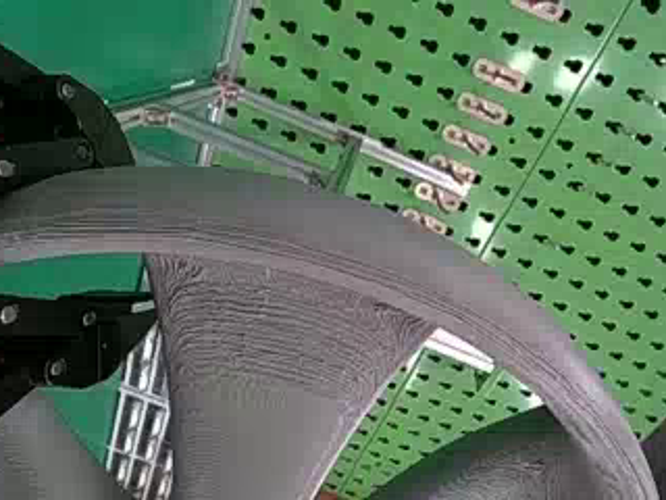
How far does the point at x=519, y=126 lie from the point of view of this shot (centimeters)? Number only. 66.8
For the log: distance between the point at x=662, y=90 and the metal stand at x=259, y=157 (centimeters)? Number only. 57.8
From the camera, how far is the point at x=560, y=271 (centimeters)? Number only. 75.7
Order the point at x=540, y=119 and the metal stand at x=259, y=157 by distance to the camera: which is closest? metal stand at x=259, y=157
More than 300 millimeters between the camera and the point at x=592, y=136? Yes
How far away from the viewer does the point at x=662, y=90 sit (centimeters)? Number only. 62.1
